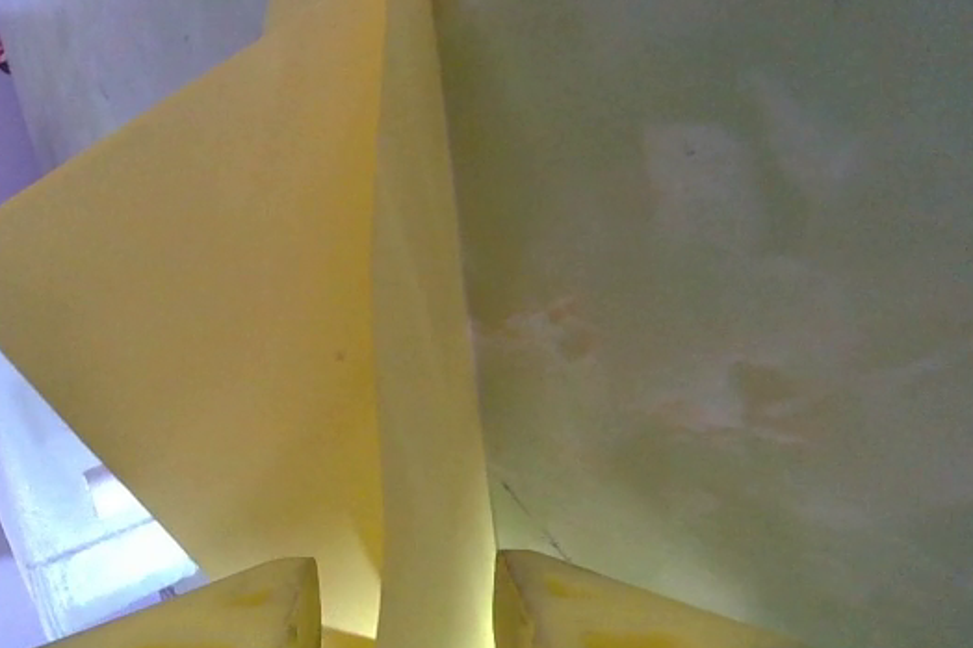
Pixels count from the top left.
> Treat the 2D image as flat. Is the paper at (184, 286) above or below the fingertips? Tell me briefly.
In the 2D image, the paper at (184, 286) is above the fingertips.
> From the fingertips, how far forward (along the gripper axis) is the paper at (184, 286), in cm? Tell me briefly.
It's 4 cm.
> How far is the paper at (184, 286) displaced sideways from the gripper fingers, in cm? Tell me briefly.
About 4 cm left.
